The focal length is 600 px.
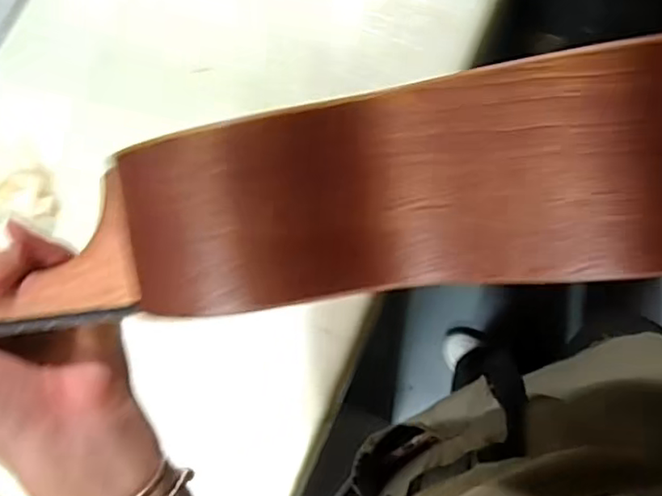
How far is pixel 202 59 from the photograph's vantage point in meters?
0.56

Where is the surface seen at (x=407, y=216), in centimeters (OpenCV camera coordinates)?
(2.6, -1.1, 19.6)

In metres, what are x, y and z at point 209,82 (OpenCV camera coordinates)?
(-0.108, -0.152, 0.559)

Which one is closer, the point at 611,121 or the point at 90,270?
the point at 611,121

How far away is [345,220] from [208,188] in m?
0.05

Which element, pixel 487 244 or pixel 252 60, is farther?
pixel 252 60

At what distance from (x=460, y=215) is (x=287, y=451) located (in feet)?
1.26

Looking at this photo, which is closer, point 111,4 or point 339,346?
point 339,346

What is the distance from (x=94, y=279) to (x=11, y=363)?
0.167ft

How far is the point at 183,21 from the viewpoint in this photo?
56.6 centimetres

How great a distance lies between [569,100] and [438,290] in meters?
1.05

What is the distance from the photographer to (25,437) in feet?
0.87

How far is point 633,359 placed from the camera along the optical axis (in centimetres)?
54.9

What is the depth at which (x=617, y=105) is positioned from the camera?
0.552ft

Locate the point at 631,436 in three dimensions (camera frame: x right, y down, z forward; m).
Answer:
(0.198, 0.124, 0.384)

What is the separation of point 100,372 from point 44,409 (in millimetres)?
25

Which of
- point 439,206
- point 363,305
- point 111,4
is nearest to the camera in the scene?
point 439,206

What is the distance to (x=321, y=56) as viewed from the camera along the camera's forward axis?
52.6 cm

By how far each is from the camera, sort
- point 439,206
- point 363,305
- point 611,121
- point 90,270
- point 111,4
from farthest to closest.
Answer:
point 111,4
point 363,305
point 90,270
point 439,206
point 611,121

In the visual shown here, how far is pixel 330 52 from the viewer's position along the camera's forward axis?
1.713 ft

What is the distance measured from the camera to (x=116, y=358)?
0.29m

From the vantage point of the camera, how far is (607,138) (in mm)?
172
